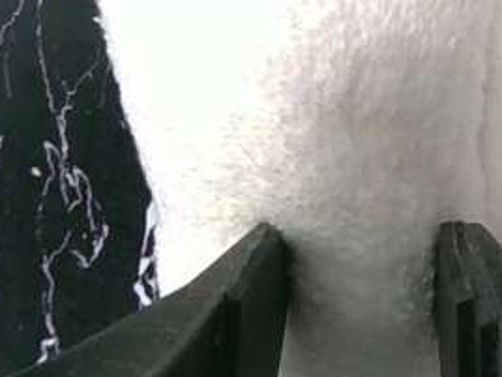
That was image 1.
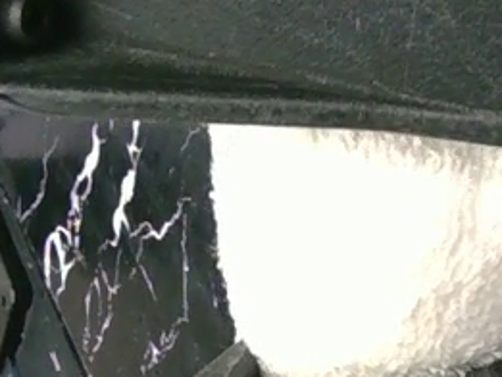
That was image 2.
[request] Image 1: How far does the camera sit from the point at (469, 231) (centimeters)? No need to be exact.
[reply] Around 13 centimetres.
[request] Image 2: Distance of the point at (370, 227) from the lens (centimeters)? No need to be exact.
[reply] Around 12 centimetres.
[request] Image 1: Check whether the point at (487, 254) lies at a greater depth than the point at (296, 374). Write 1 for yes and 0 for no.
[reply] 0
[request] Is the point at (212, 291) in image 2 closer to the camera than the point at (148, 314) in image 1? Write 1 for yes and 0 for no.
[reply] 0
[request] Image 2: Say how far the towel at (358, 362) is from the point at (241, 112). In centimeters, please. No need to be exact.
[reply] Around 4 centimetres.
